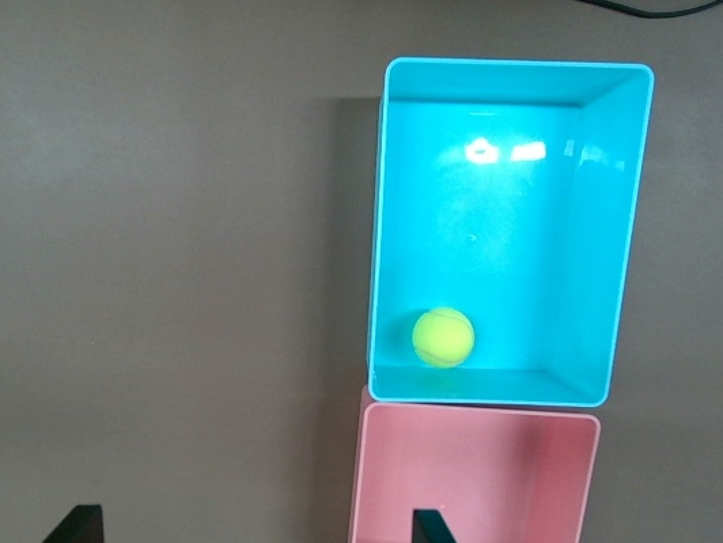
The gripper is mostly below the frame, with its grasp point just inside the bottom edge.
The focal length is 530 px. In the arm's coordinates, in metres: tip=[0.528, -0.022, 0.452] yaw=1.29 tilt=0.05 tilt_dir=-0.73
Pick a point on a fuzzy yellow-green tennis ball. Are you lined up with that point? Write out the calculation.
Fuzzy yellow-green tennis ball: at (443, 336)
Where the gripper would land: (293, 315)
Error right in the image ≈ 0.160 m
Error up in the image ≈ -0.015 m
Image right, in the arm's axes = (cos(yaw), sin(yaw)) = (cos(1.29), sin(1.29)) = (0.277, 0.961)
Image up, in the arm's axes = (-sin(yaw), cos(yaw)) = (-0.961, 0.277)
Move = error right × image right + error up × image up = 0.160 × (0.277, 0.961) + (-0.015) × (-0.961, 0.277) = (0.059, 0.150) m
Goal = tip + move = (0.528, -0.022) + (0.059, 0.150) = (0.587, 0.128) m
Length of the move = √(0.059² + 0.150²) = 0.161 m
Lined up (within 0.02 m)? 0.161 ≥ 0.02, so no
